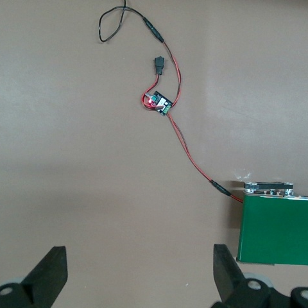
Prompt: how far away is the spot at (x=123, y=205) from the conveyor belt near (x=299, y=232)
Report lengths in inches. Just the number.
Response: 15.8

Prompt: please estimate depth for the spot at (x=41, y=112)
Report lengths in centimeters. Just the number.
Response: 57.7

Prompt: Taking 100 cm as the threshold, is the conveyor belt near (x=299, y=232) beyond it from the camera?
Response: no

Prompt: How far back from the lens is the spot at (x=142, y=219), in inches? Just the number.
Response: 23.6

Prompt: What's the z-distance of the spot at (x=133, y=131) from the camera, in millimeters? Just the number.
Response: 582

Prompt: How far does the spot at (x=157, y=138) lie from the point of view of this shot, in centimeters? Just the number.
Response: 58.4

